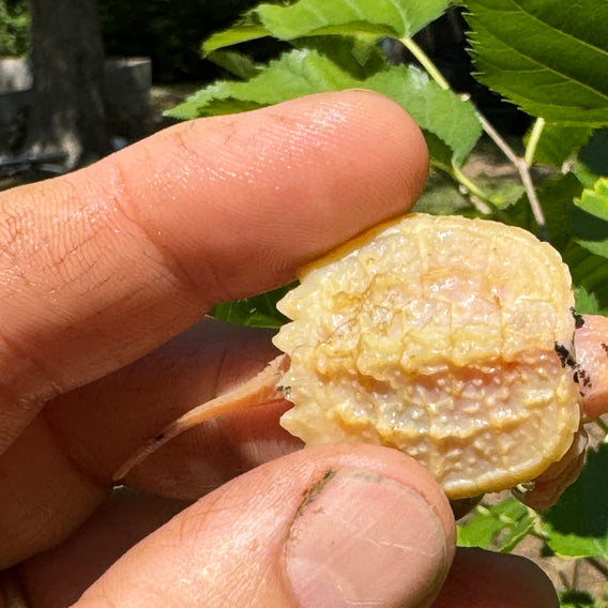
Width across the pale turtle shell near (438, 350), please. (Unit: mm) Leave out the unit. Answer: 29
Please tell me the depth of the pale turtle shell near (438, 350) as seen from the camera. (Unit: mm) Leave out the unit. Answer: 166
